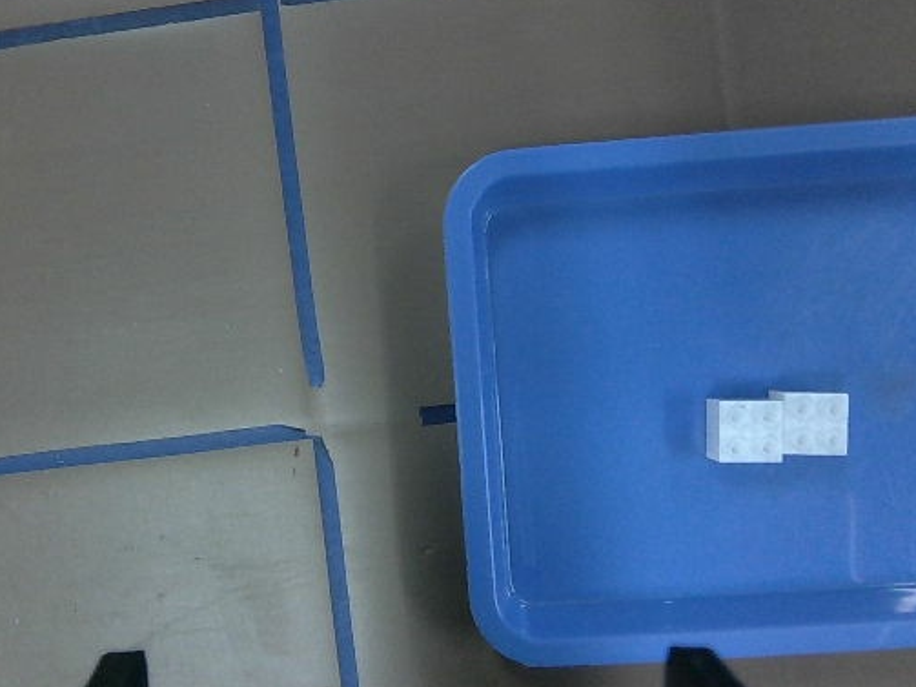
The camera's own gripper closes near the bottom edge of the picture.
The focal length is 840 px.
Determine how far the end effector tips are from the tray at (578,551). In cm, please. Answer in a sentence.
=> That's about 32.7 centimeters.
